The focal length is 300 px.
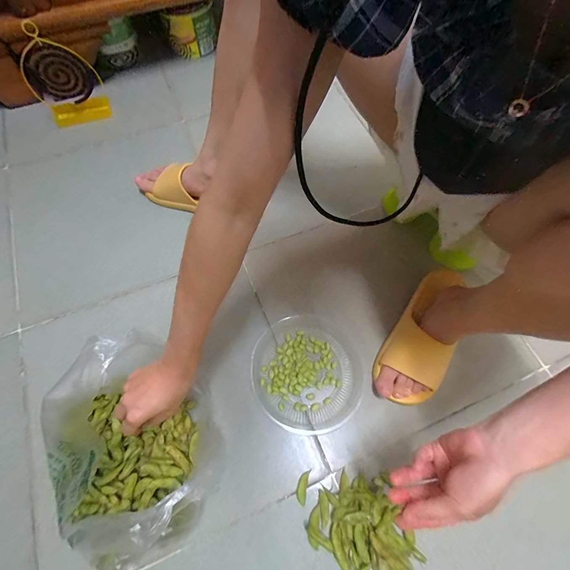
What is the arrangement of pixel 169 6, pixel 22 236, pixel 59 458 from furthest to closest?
pixel 169 6 → pixel 22 236 → pixel 59 458

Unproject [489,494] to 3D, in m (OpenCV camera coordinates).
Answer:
(0.183, 0.187, 0.273)

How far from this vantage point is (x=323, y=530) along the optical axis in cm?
41.8

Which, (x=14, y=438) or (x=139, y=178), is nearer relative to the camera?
(x=14, y=438)

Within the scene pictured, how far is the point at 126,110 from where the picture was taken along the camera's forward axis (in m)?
0.733

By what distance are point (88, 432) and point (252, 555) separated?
271mm

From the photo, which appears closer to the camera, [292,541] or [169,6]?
[292,541]

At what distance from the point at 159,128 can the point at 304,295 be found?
54.9cm

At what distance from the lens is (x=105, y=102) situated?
29.16 inches

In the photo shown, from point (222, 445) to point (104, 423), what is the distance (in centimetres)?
16.9

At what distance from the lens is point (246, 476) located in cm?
45.2

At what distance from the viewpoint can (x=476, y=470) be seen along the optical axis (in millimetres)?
283

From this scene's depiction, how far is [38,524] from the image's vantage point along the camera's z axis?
0.422m

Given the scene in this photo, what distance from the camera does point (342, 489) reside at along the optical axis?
0.437 meters

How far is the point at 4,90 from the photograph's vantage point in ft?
2.243

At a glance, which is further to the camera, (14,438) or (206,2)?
(206,2)

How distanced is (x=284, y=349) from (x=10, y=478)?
1.411ft

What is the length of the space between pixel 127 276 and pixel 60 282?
12.2cm

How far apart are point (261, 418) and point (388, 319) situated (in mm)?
274

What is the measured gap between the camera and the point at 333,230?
62.9cm

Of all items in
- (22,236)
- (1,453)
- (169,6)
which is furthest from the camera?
(169,6)

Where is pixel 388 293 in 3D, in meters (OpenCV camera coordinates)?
(0.189, 0.016, 0.557)

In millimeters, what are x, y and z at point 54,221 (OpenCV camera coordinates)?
(-472, -130, 622)
